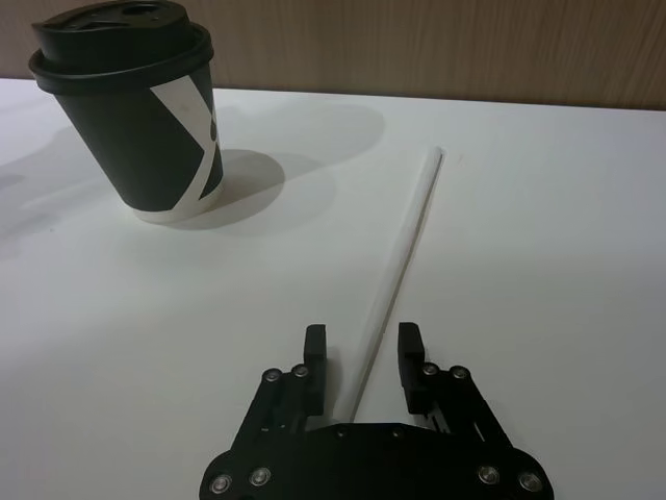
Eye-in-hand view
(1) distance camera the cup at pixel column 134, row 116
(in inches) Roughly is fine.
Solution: 8 in
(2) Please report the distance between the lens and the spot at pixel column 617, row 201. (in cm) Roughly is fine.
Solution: 25 cm
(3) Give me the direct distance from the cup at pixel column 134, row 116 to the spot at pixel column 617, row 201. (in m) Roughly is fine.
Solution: 0.27 m
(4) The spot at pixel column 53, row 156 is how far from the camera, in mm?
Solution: 325 mm
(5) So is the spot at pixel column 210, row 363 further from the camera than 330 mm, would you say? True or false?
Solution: False
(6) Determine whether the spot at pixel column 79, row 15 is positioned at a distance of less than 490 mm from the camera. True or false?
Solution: True
